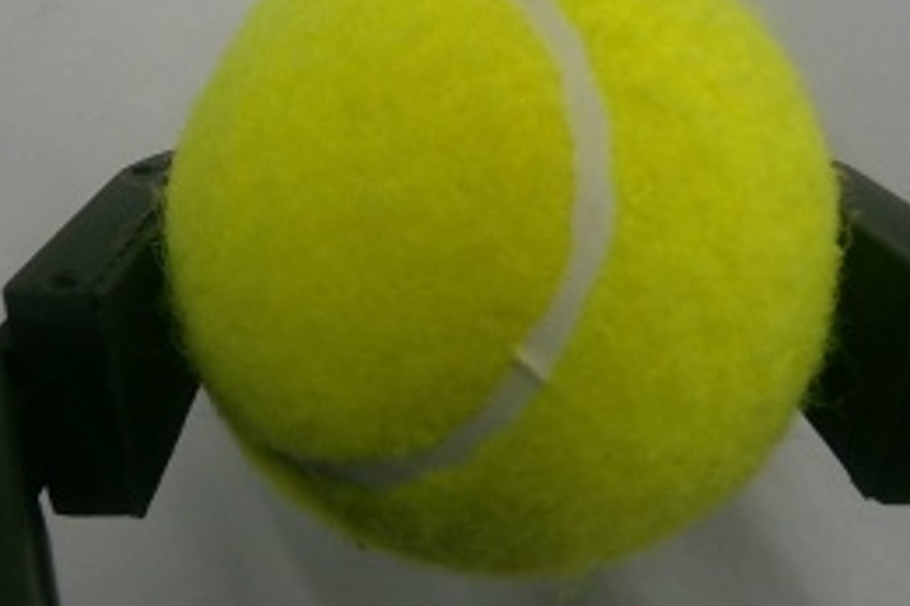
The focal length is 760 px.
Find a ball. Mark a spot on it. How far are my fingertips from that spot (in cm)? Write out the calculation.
Where the fingertips would meet: pixel (482, 254), depth ≈ 11.2 cm
Ball: pixel (502, 253), depth ≈ 6.0 cm
Forward = object depth − fingertip depth = 6.0 − 11.2 = -5.2 cm
Right of the fingertips ≈ -0.3 cm
Down from the fingertips ≈ -0.3 cm
Total distance = √(forward² + right² + down²) = √((-5.2)² + (-0.3)² + (-0.3)²) = 5.2 cm
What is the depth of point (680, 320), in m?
0.061
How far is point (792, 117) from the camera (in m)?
0.069
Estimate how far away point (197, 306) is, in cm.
7.2
